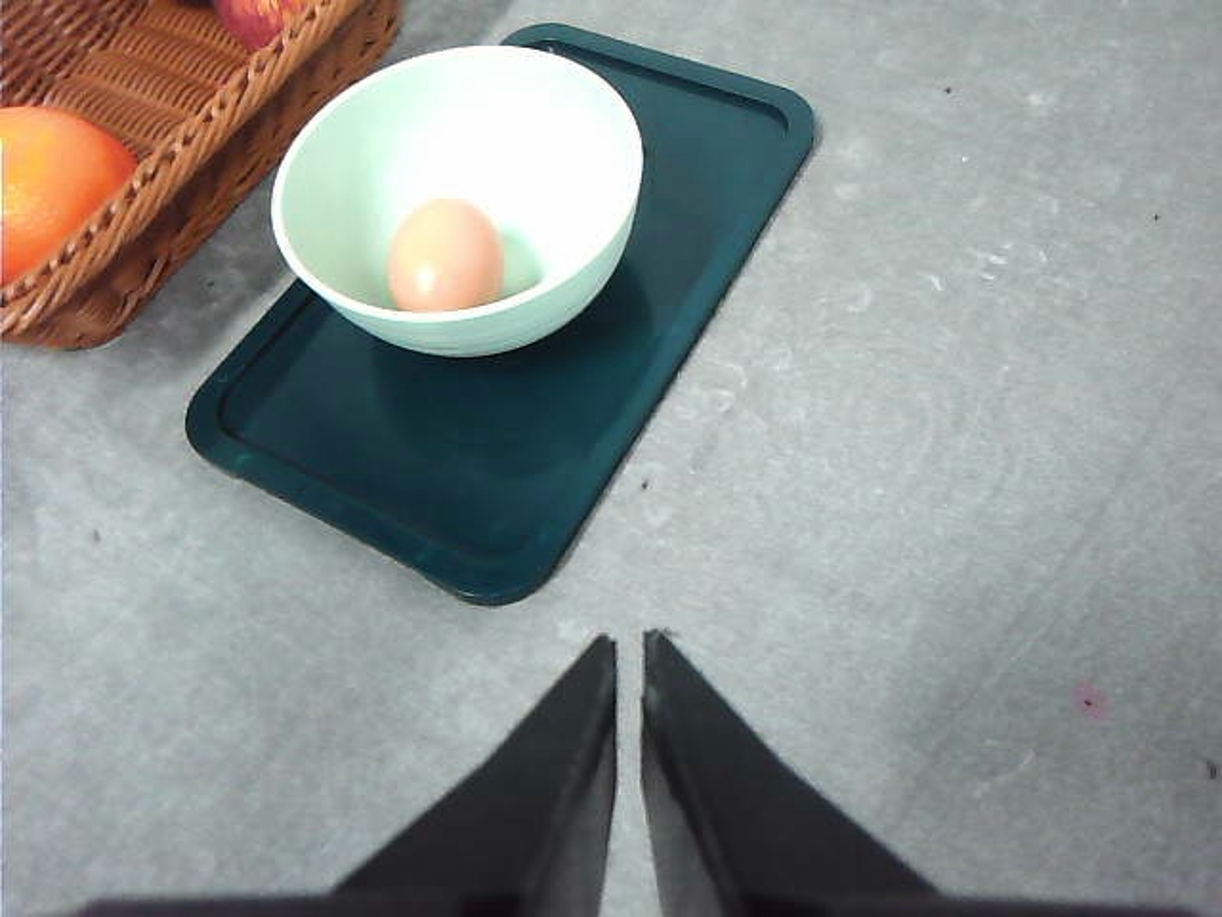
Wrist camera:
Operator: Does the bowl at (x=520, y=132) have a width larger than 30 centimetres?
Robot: no
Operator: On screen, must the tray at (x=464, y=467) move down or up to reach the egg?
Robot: up
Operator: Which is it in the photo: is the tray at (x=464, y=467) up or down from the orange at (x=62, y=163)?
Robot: down
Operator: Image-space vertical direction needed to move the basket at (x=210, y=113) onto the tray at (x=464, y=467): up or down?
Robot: down
